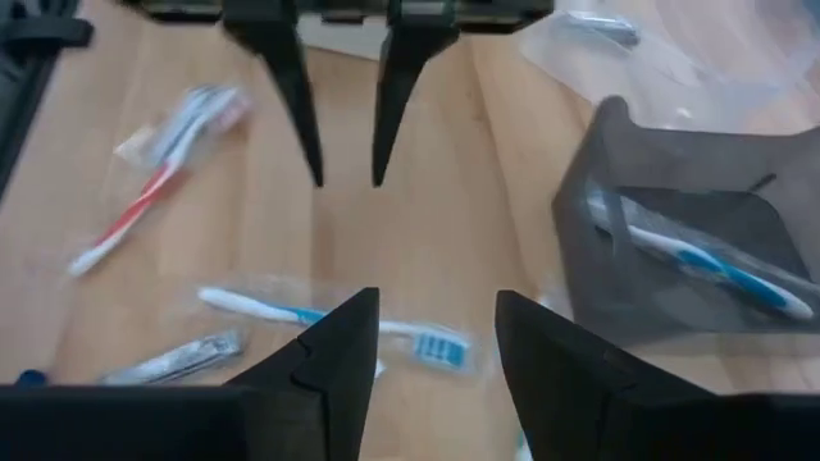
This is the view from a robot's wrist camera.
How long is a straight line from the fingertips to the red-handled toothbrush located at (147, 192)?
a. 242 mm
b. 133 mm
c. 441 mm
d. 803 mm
a
